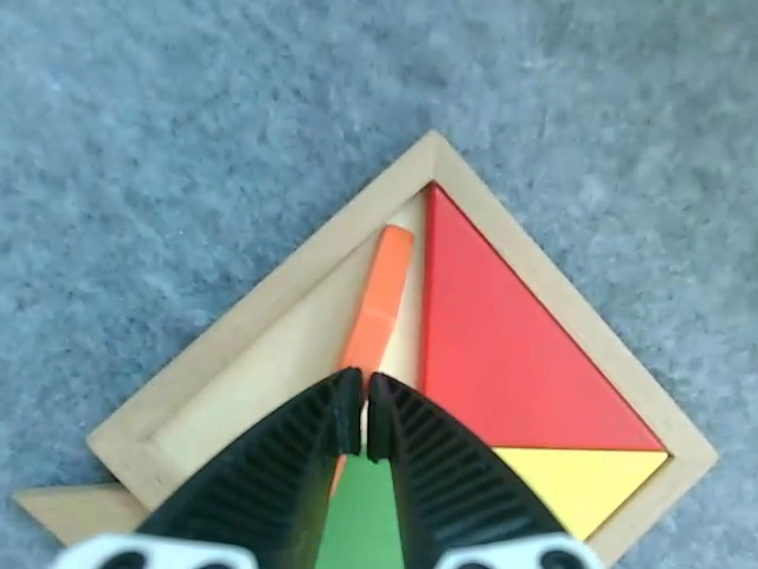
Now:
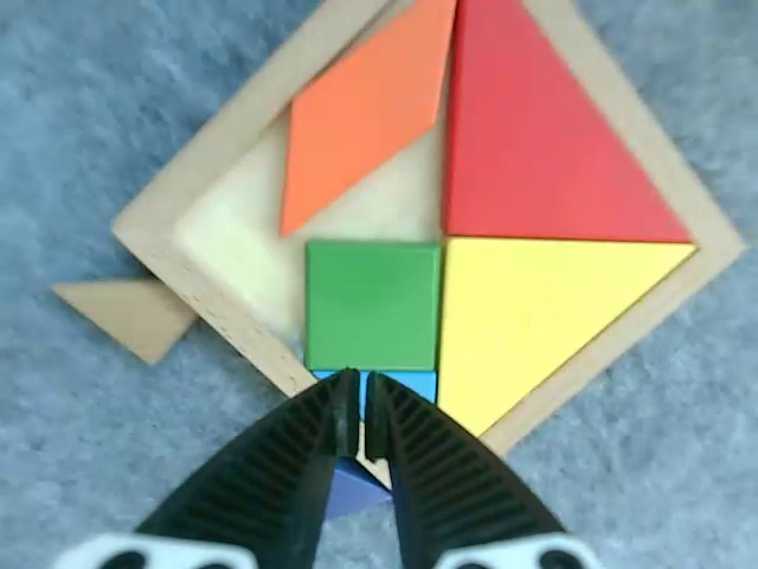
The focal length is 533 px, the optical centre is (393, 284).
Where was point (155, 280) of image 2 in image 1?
[124, 490]
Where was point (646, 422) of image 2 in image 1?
out of view
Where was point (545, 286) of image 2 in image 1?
hidden
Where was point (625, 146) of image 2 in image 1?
[591, 359]
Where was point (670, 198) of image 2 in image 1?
[640, 408]
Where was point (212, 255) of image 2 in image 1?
[186, 468]
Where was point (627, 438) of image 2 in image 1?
out of view
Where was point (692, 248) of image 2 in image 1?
[666, 455]
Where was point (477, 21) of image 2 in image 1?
[447, 252]
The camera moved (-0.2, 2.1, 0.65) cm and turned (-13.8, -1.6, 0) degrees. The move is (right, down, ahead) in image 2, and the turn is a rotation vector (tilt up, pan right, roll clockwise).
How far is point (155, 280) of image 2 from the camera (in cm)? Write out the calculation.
In image 1: (124, 490)
Lens distortion: small
With the camera's turn undone = (124, 490) rotated by (13.8, 1.6, 0) degrees = (158, 351)
Shift in y = 351 - 280 = 71 px
Pixels from centre = 351 - 284 = 67 px
Depth = (focal length * move down - pixels from centre * move ahead) / shift = (533 * 2.1 - 67 * 0.65) / 71 = (1119.3 - 43.55) / 71 = 1075.75 / 71 = 15.2 cm
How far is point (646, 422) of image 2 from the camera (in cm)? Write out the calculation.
In image 1: out of view, so can't triangulate
Estimated depth ≈ 16.8 cm
